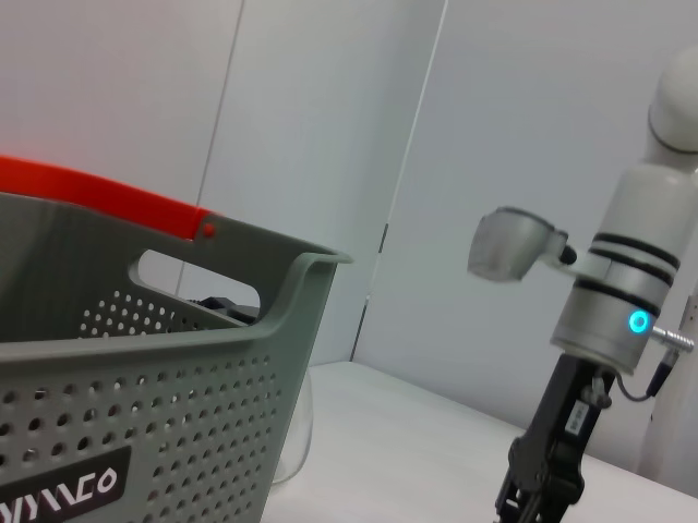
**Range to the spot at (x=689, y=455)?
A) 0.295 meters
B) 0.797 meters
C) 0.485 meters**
B) 0.797 meters

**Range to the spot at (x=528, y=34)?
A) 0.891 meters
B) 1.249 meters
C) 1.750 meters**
A) 0.891 meters

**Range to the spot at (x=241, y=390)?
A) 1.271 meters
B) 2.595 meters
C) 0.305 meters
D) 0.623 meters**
C) 0.305 meters

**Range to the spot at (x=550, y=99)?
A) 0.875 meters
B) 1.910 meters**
A) 0.875 meters

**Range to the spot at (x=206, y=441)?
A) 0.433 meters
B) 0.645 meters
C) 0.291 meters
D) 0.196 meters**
C) 0.291 meters

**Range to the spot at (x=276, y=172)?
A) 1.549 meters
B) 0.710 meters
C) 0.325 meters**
B) 0.710 meters

